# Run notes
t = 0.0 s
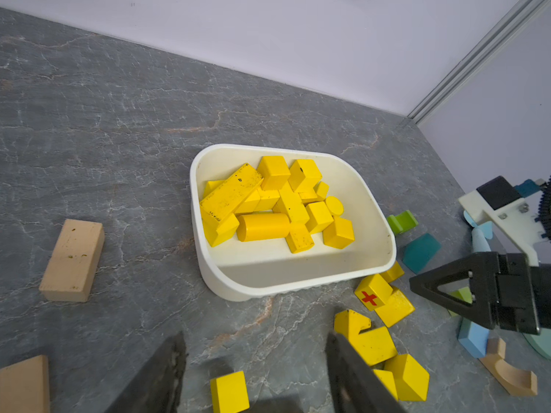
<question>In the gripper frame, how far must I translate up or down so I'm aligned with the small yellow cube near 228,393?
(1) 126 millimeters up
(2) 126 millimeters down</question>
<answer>(2)</answer>
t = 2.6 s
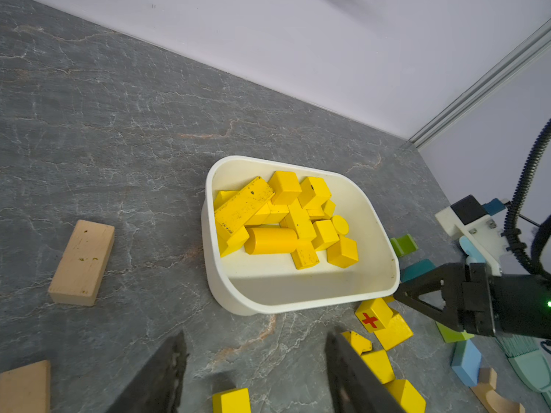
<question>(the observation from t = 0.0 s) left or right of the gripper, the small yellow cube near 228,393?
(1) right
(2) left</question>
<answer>(2)</answer>
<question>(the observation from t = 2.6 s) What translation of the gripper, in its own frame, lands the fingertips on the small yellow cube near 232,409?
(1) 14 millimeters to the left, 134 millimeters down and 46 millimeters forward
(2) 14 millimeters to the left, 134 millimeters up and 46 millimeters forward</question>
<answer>(1)</answer>
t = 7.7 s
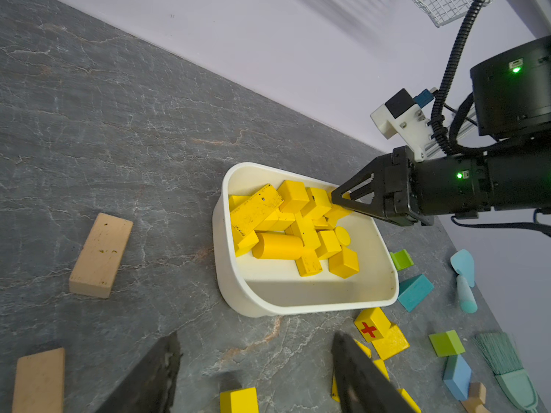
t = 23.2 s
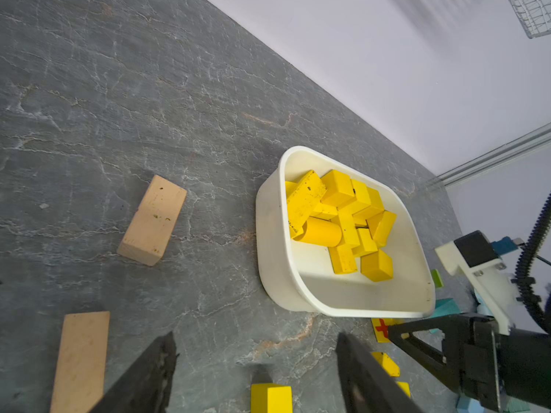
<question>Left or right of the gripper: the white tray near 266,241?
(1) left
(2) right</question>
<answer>(2)</answer>
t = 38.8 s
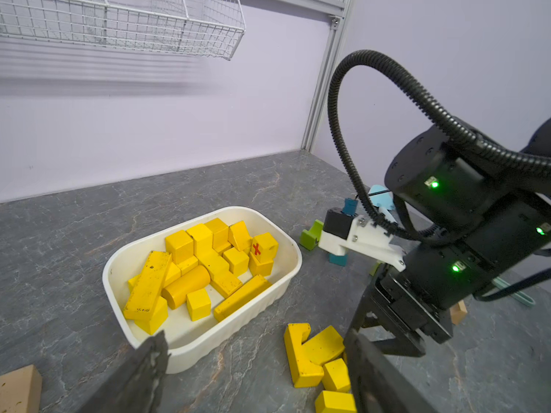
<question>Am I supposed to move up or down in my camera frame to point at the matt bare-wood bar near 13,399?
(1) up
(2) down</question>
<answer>(2)</answer>
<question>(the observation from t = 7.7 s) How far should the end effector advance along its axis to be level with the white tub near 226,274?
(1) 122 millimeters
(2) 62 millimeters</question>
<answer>(1)</answer>
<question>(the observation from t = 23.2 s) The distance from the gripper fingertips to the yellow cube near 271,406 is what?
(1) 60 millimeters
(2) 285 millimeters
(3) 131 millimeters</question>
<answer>(3)</answer>
